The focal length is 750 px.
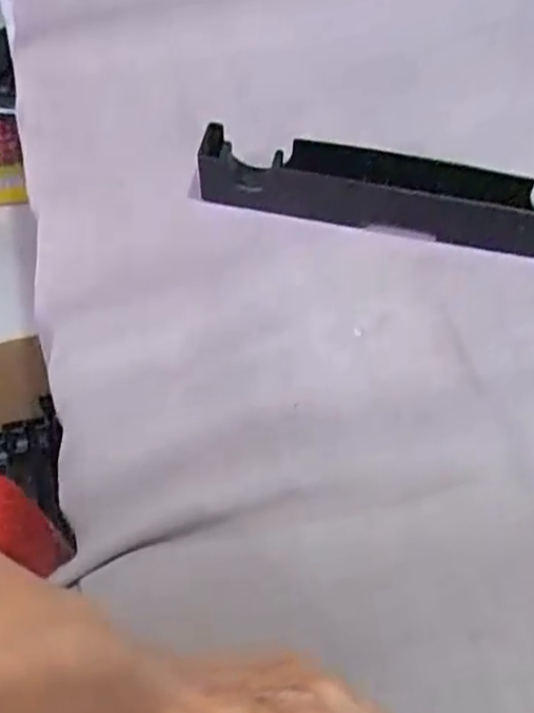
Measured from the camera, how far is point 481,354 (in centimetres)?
33.5

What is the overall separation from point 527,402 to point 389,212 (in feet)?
0.38

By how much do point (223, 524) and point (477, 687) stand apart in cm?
10.8

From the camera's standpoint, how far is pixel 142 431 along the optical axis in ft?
1.03

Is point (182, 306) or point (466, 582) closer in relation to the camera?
point (466, 582)

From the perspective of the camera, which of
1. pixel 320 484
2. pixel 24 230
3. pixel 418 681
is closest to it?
pixel 418 681

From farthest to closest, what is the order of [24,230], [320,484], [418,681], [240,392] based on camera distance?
[24,230] > [240,392] > [320,484] > [418,681]

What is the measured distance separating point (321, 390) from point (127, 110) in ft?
0.69

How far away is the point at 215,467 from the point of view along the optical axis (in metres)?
0.29

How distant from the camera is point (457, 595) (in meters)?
0.28

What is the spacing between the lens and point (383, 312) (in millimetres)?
343

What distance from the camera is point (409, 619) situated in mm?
276

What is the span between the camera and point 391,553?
0.937 feet

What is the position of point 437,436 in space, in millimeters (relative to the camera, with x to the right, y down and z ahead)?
(70, 33, 307)

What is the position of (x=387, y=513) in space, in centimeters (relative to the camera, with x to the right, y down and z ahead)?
(4.7, 6.1, 29.0)

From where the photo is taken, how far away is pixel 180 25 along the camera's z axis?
1.449 ft

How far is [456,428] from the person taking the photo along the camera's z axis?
1.017ft

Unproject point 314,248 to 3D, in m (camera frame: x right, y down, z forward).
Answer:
(0.023, -0.052, 0.370)

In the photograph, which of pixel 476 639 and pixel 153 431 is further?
pixel 153 431

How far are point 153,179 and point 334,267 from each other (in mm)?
109

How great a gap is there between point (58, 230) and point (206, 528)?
0.595 ft

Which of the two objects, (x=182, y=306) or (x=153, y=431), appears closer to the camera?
(x=153, y=431)

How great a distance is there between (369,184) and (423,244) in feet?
0.13
